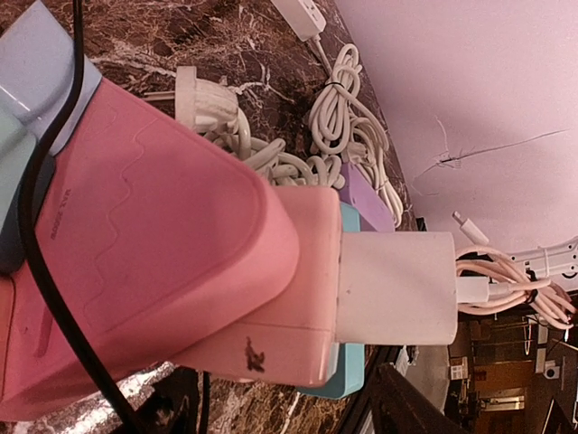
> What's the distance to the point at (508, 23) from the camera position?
43.0 cm
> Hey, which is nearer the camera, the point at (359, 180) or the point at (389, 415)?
The point at (389, 415)
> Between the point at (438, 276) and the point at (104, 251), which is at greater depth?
The point at (438, 276)
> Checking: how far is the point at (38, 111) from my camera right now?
6.5 cm
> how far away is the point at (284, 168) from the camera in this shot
19.5 cm
